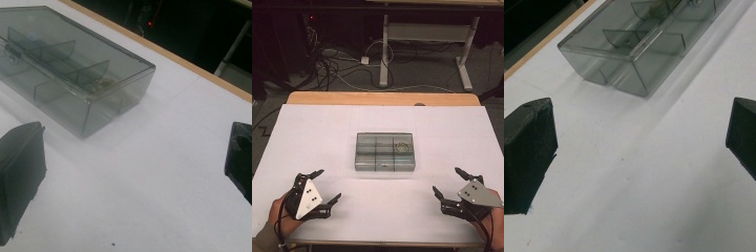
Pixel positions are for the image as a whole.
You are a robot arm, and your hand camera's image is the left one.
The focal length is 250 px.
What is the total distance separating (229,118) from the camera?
0.347 metres

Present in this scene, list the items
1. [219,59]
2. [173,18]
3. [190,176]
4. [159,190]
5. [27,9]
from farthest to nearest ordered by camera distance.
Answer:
1. [173,18]
2. [219,59]
3. [27,9]
4. [190,176]
5. [159,190]

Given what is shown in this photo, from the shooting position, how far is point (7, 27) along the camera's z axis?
29.6cm

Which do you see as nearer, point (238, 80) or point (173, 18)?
point (238, 80)

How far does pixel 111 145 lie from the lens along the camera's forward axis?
9.10 inches

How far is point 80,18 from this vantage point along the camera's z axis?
48.9 centimetres

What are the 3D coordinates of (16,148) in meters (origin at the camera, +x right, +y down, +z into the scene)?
(-0.034, 0.007, 0.074)

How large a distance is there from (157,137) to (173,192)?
70mm

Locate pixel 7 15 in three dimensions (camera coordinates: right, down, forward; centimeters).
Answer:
(-14.2, -13.2, 28.8)

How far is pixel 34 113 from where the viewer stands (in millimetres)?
232

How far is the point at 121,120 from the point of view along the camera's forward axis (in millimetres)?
266

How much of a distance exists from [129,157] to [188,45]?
162.8cm

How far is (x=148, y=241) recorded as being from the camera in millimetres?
169

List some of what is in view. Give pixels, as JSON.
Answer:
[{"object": "box", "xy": [52, 63]}]

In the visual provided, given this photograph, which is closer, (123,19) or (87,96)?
(87,96)

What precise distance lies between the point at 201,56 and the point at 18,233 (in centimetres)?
169.4

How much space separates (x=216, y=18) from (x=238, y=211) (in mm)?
1544

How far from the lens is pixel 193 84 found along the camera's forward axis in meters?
0.400
